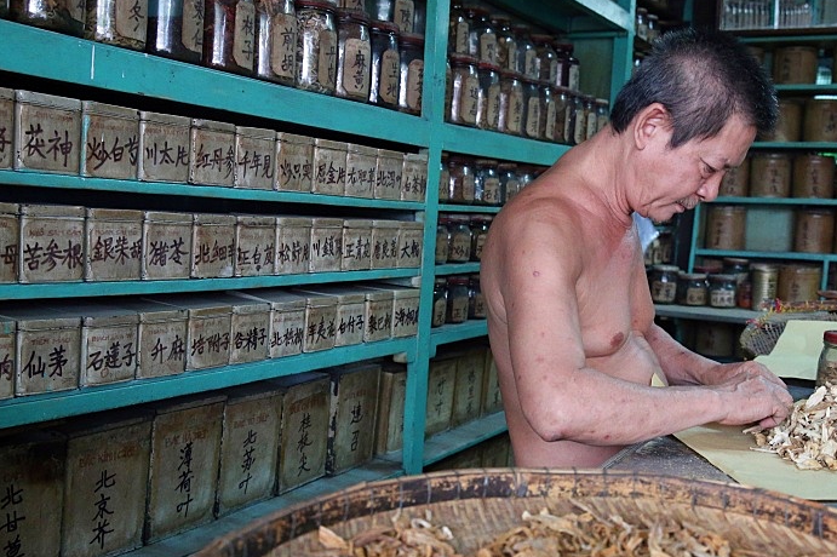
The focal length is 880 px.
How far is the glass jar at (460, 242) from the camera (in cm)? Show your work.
Opposite edges: (460, 215), (460, 263)
Physical size ≈ 17.6 cm
Apparent size = 263 - 215 = 48 px
Distance = focal length · physical size / apparent size = 880 · 17.6 / 48 = 322.7 cm
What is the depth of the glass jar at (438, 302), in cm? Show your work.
Opposite edges: (441, 277), (438, 327)
Physical size ≈ 18.2 cm
Apparent size = √((441 - 438)² + (327 - 277)²) = 50 px
Distance = focal length · physical size / apparent size = 880 · 18.2 / 50 = 320.3 cm
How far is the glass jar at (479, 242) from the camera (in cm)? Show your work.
Opposite edges: (482, 216), (475, 261)
Physical size ≈ 17.9 cm
Apparent size = √((482 - 475)² + (261 - 216)²) = 46 px
Distance = focal length · physical size / apparent size = 880 · 17.9 / 46 = 342.4 cm
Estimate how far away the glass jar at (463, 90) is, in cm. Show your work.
Opposite edges: (466, 54), (461, 125)
Physical size ≈ 24.1 cm
Apparent size = √((466 - 461)² + (125 - 54)²) = 71 px
Distance = focal length · physical size / apparent size = 880 · 24.1 / 71 = 298.7 cm
